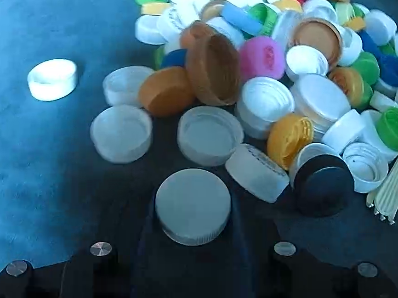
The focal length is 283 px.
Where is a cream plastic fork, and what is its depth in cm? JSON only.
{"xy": [389, 186], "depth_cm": 12.8}
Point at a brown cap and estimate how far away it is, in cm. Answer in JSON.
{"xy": [218, 69], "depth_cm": 14.3}
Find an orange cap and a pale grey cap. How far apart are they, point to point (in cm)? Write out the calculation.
Orange cap: at (165, 92), depth: about 14.1 cm
Pale grey cap: at (193, 205), depth: about 11.1 cm
Gap across the image: about 5.1 cm
Depth gap = 14.1 - 11.1 = 3.0 cm
Straight-line distance = sqrt(gap across the image^2 + depth gap^2) = sqrt(5.1^2 + 3.0^2) = 5.9 cm
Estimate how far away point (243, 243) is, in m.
0.083
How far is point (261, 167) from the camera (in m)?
0.128
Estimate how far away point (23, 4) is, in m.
0.247
